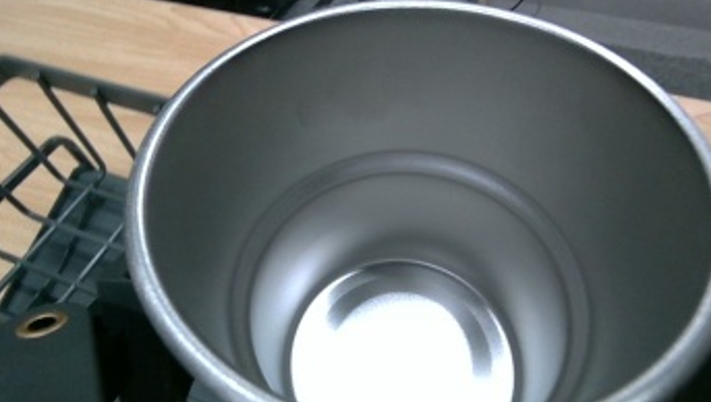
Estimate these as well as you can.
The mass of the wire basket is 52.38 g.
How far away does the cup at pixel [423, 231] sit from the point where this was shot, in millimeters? 97
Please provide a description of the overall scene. The photo looks down into an empty, silver-coloured metal cup, with bright light reflecting from its base. To the left are a dark wire basket and a dark item with a brass-coloured ring, and a light wood-grain surface lies beneath.
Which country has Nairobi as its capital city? Kenya
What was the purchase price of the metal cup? The price of the cup cannot be told from the photo.
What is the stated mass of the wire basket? 52.38 g
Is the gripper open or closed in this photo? This cannot be determined from the photo.
